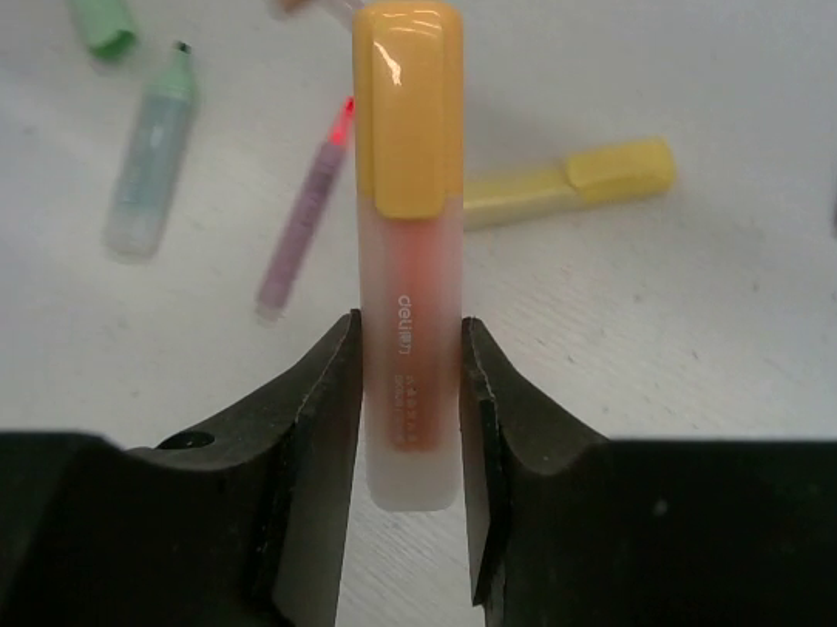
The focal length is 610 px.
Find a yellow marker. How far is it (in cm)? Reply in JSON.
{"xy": [570, 183], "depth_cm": 24.8}
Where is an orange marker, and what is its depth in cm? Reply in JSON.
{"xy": [408, 149], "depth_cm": 12.4}
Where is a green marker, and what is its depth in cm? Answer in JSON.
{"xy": [150, 170], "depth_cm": 27.4}
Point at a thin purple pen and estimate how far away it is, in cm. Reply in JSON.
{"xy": [303, 210], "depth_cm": 26.3}
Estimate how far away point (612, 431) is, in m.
0.24
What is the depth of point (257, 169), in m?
0.28
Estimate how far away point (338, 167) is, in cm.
27.3
